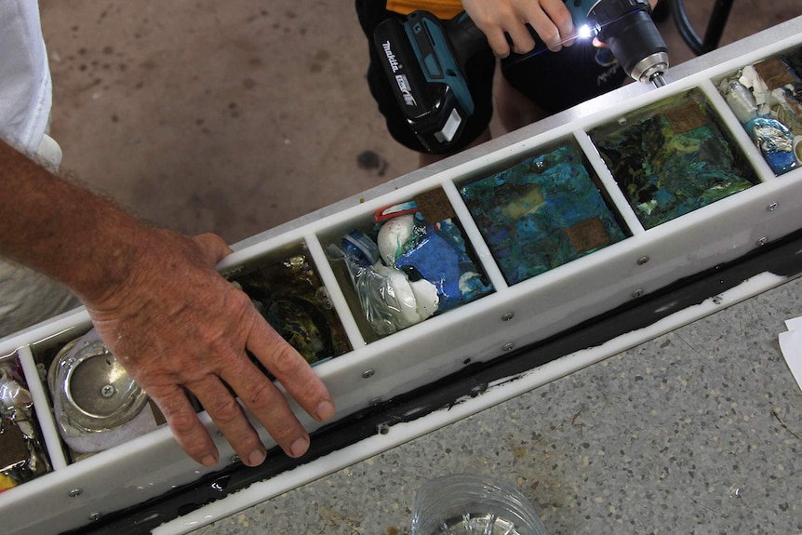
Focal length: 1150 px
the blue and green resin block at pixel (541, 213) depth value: 42 inches.
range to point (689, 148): 42 inches.
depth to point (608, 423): 42 inches.
